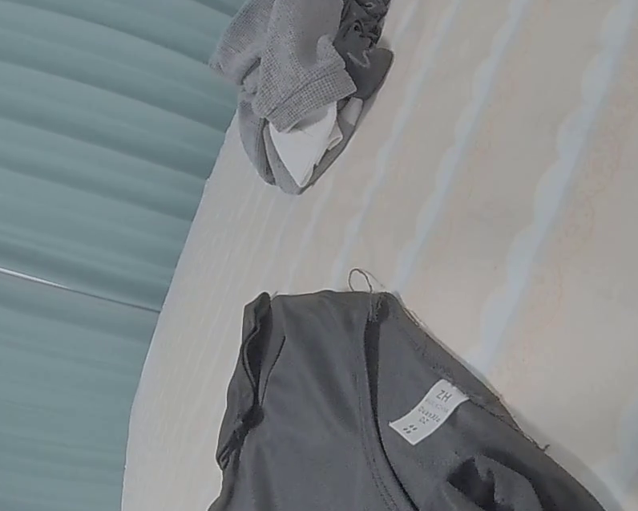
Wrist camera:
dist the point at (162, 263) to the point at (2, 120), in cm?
86.7 centimetres
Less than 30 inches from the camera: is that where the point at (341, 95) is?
yes
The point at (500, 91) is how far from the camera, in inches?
8.4 inches
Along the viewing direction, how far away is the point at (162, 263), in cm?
174.5 centimetres
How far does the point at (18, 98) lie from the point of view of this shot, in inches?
52.6 inches
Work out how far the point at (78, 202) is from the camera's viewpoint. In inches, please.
60.8 inches
